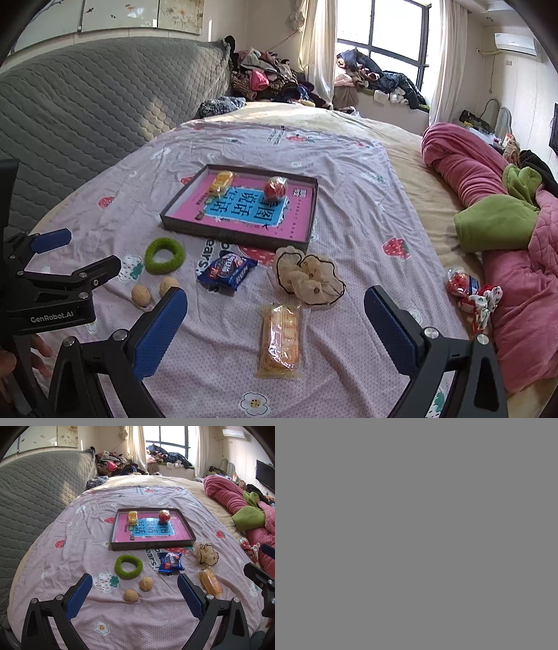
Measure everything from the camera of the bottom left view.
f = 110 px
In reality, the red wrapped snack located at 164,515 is 4.8 cm wide.
